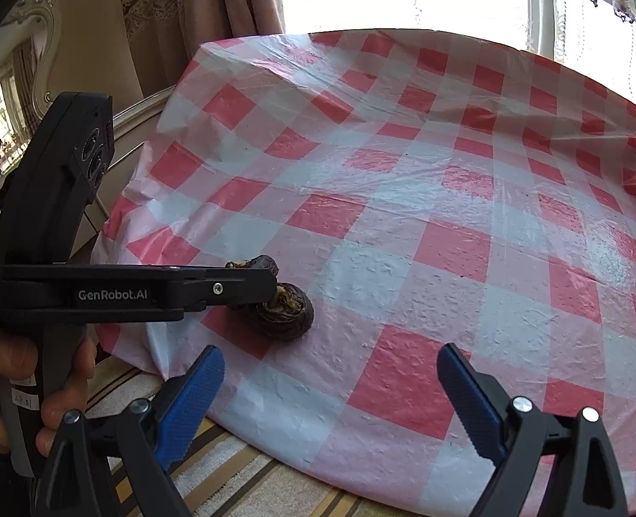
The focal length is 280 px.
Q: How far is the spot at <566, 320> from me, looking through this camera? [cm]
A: 13.5 centimetres
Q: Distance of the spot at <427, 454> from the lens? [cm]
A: 10.5 centimetres
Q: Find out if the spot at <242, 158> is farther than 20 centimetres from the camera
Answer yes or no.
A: yes
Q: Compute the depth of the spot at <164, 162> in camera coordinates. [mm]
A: 314 millimetres
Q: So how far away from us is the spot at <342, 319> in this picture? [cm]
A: 17.0 centimetres
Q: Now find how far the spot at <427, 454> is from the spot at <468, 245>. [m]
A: 0.158 metres
